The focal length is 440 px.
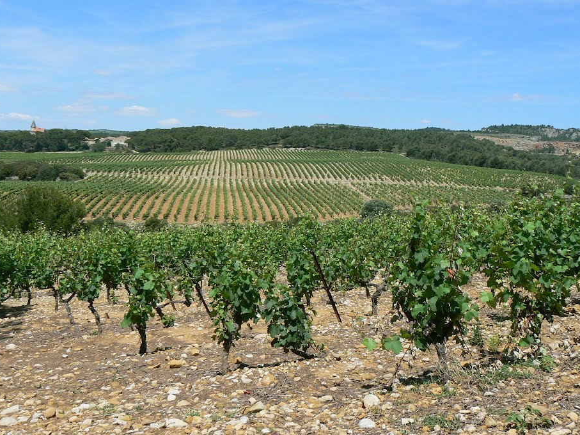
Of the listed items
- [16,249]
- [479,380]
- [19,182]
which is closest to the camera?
[479,380]

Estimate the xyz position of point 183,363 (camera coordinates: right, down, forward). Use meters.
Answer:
(-1.94, 2.68, 8.02)

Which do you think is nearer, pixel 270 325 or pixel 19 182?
pixel 270 325

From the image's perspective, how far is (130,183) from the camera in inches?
2689

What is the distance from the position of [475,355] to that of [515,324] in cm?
83

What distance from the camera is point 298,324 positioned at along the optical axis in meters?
7.26

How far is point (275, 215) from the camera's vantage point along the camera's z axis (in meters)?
50.9

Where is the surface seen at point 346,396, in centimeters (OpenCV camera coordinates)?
(70, 224, 549)

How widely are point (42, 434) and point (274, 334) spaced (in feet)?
11.2

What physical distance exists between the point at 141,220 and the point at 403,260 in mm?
47021

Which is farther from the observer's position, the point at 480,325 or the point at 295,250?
the point at 295,250

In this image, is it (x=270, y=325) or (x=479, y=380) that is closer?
(x=479, y=380)

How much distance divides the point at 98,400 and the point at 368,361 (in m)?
4.06

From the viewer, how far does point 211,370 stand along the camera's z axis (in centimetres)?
742

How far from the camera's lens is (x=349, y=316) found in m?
10.8

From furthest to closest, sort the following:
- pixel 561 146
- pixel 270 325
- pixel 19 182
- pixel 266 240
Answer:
pixel 19 182
pixel 266 240
pixel 561 146
pixel 270 325

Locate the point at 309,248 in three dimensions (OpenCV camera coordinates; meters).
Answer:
(0.45, 0.70, 9.88)

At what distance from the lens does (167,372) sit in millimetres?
7532

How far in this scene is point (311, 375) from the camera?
6.47 metres

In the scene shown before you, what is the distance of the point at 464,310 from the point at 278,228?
56.9 feet

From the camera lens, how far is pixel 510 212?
28.7 feet

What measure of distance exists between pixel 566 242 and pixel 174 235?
12.7 m

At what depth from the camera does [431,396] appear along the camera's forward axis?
5.09 metres
